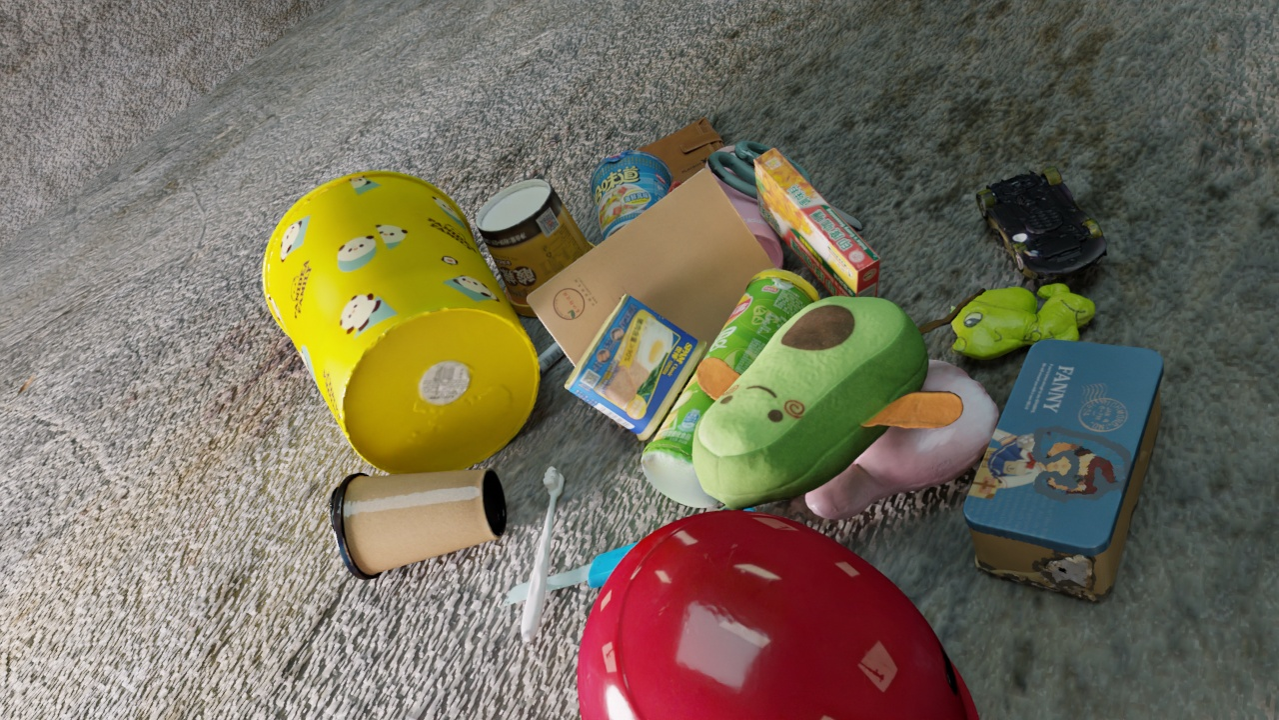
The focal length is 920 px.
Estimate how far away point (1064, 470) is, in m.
0.570
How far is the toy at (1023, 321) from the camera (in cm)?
72.3
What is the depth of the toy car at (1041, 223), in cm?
78.4
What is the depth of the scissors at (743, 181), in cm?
92.4
